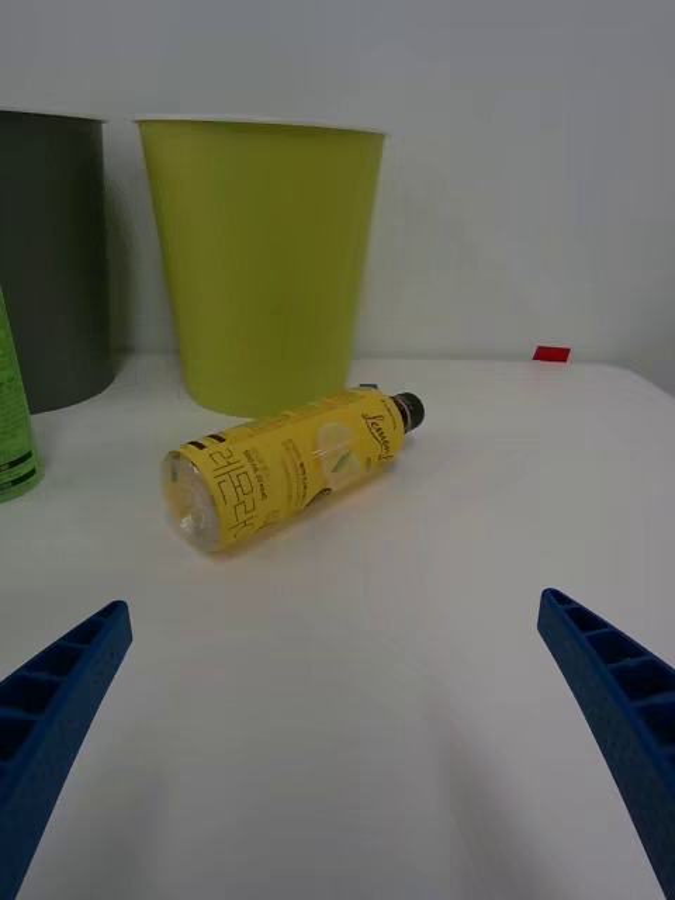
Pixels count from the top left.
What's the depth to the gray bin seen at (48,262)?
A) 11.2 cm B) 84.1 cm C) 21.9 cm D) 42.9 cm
D

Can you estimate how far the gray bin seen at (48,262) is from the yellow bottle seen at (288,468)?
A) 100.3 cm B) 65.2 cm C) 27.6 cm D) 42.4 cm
C

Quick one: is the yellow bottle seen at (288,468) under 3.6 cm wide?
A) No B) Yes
A

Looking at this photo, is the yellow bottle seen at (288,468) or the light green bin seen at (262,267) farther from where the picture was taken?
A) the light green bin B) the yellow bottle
A

